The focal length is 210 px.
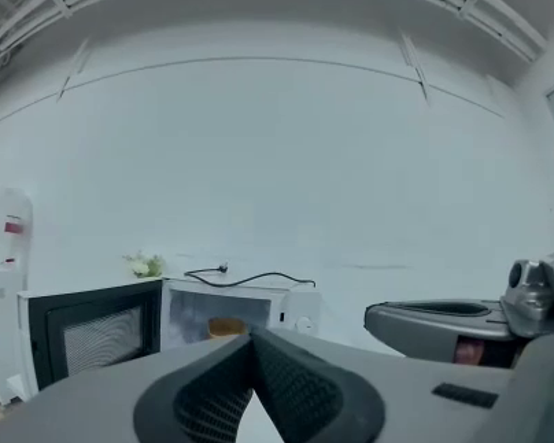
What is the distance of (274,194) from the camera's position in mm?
897

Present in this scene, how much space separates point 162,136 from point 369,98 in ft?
3.718

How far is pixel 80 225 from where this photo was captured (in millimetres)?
827

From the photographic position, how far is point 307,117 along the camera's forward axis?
3.190 ft

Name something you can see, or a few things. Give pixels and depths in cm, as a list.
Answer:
- container [224,327]: 64.4 cm

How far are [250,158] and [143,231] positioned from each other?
0.604 meters

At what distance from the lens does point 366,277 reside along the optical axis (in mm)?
864

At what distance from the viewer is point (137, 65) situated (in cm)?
100.3

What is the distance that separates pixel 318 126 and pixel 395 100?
0.540 m

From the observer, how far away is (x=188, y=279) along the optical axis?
527 mm

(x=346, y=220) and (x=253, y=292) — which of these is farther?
(x=346, y=220)

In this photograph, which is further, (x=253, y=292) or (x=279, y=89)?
(x=279, y=89)

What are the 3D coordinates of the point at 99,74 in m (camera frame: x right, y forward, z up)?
(-1.249, 0.989, 1.085)

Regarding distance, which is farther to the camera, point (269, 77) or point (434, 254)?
point (269, 77)

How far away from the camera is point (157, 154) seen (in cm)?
90.4

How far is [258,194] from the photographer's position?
0.893 meters

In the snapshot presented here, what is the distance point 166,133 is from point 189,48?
2.216ft

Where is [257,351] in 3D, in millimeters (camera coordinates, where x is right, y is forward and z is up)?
(-9, 97, -68)
